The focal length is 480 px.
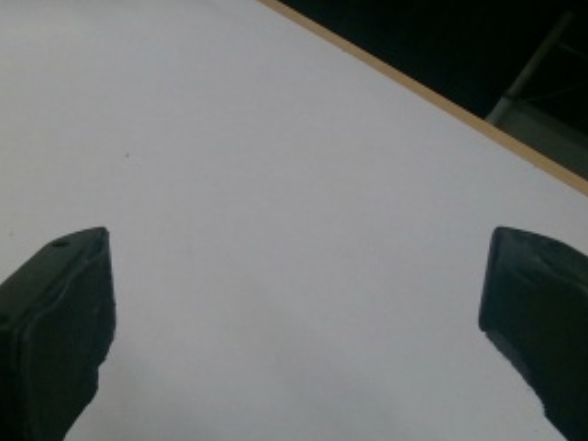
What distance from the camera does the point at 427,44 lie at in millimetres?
1792

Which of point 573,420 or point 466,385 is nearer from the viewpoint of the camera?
point 573,420

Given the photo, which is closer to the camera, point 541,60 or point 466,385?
point 466,385

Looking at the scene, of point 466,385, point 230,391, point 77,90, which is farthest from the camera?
point 77,90

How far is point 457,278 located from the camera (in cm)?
25.4

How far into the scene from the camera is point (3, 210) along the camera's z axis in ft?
0.587

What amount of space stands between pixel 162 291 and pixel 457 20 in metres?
1.807

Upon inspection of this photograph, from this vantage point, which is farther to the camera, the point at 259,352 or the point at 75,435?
the point at 259,352

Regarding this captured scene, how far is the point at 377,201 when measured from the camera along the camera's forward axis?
28.1 cm

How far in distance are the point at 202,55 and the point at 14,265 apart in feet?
0.762

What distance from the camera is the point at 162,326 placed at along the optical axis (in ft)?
0.550

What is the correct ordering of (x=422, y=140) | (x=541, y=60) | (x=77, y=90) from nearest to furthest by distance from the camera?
(x=77, y=90)
(x=422, y=140)
(x=541, y=60)

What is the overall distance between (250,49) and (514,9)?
1495 mm

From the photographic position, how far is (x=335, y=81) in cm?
39.6

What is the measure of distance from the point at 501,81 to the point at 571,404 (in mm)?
1788

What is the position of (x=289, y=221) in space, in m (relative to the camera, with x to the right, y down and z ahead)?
(-0.003, 0.001, 0.238)

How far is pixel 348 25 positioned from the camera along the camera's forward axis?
152.5 centimetres

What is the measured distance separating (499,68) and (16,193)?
5.776ft

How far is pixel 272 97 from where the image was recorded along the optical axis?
0.336 metres

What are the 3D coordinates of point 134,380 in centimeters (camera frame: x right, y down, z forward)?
(-5.1, 5.2, 14.9)

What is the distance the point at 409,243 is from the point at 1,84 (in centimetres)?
23.3

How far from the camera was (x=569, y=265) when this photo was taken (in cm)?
8.1

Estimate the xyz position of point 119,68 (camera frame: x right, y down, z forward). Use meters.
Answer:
(-0.110, -0.096, 0.291)
